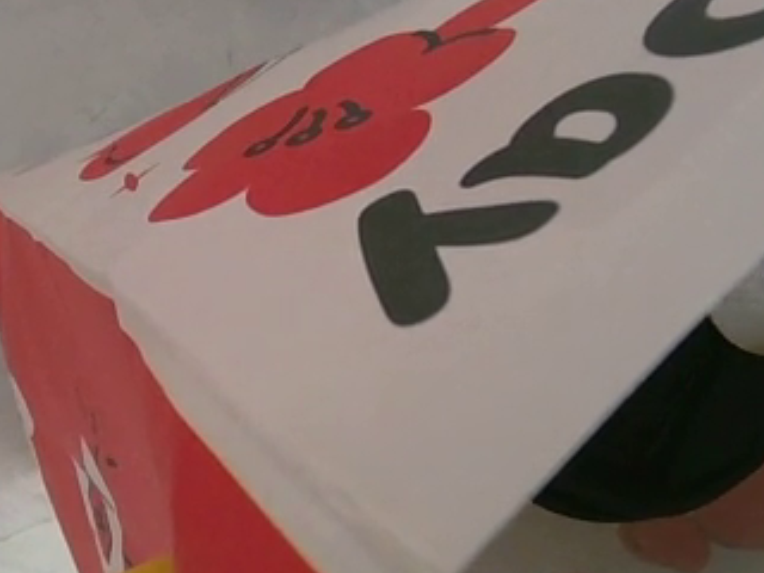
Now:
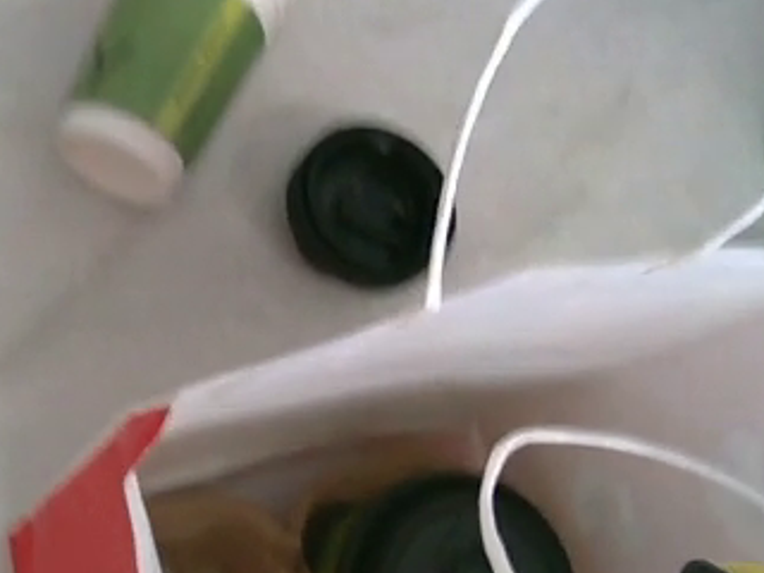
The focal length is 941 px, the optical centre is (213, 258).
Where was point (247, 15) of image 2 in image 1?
out of view
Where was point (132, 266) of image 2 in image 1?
out of view
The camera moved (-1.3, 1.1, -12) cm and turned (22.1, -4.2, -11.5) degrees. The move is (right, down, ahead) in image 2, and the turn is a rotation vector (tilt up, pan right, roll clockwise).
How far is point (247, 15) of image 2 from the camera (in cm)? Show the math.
Same point in image 1: out of view, so can't triangulate
Estimated depth ≈ 44.7 cm
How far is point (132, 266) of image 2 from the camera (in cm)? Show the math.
Same point in image 1: out of view, so can't triangulate
Estimated depth ≈ 46.6 cm
